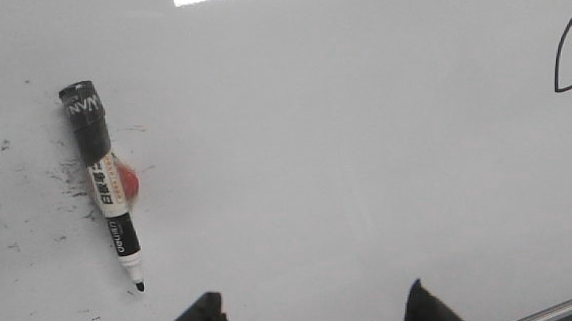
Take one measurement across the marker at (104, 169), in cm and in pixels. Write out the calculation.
Physical size ≈ 12.7 cm
Endpoints: (74, 83), (142, 273)
Size in the image = √((142 - 74)² + (273 - 83)²) = 202 px
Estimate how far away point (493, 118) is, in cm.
40.5
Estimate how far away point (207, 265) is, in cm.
37.2
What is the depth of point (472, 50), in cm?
37.9
